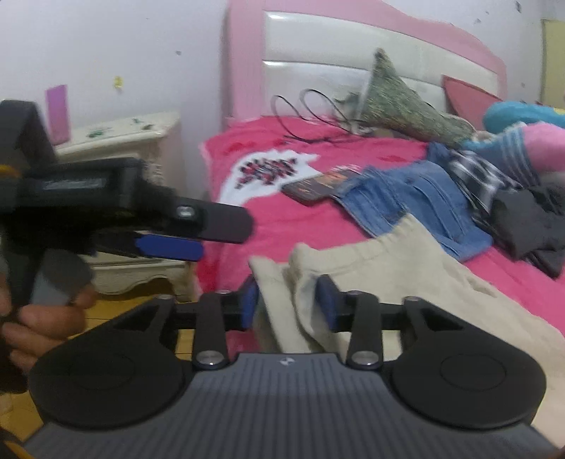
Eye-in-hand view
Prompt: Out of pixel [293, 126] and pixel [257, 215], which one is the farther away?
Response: Pixel [293, 126] sits farther back.

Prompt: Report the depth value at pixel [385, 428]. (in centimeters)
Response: Roughly 3.4 centimetres.

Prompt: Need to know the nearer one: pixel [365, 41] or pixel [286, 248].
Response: Pixel [286, 248], it seems.

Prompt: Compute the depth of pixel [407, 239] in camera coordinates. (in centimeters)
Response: Looks like 21.9 centimetres.

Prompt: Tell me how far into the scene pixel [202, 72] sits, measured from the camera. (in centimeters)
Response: Depth: 78.3 centimetres.

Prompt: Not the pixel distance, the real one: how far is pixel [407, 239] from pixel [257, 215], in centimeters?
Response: They're about 19.9 centimetres apart.

